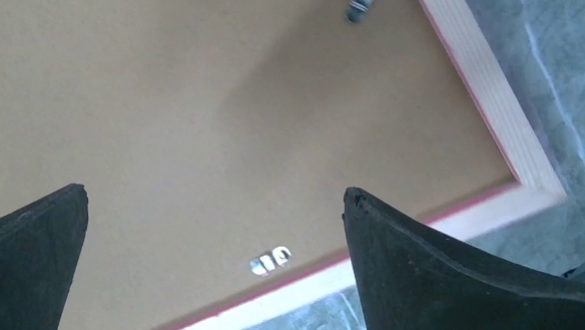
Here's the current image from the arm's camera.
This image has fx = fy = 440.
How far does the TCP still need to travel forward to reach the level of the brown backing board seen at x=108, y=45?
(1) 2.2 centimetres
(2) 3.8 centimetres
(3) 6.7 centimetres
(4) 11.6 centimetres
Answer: 4
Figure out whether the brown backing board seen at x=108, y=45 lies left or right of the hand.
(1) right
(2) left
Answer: 2
